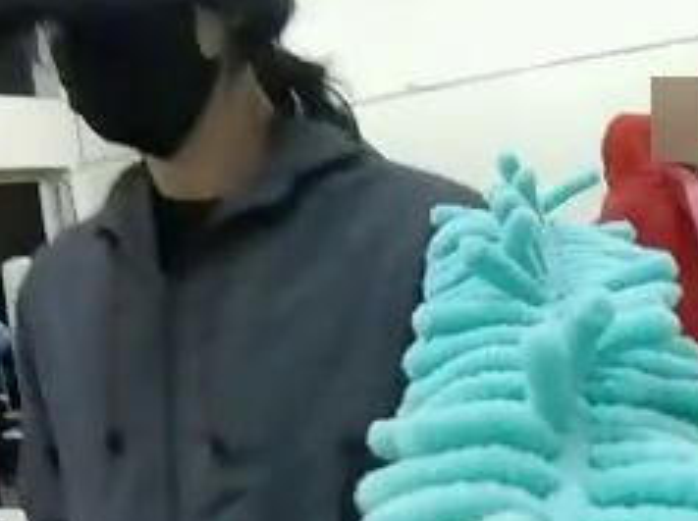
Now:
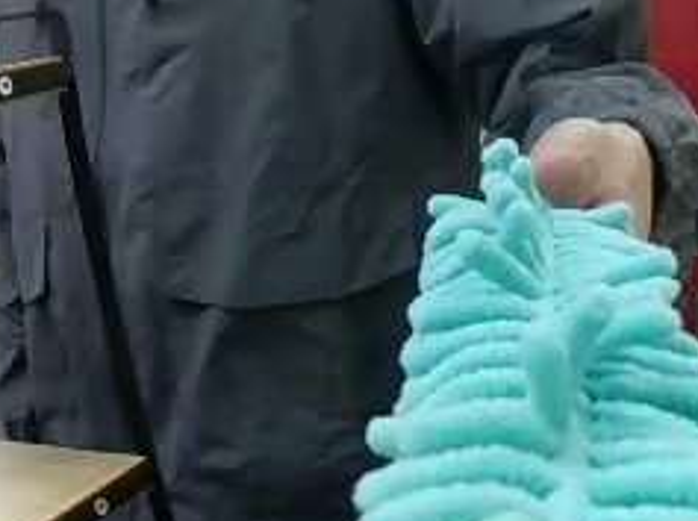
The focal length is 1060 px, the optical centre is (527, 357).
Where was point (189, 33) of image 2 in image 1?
[247, 482]
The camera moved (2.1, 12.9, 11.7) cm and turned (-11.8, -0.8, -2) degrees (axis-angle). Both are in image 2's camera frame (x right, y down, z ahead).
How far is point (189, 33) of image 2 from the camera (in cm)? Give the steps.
Same point in image 1: (247, 482)
Lens distortion: too large to triangulate
Depth ≈ 60.4 cm
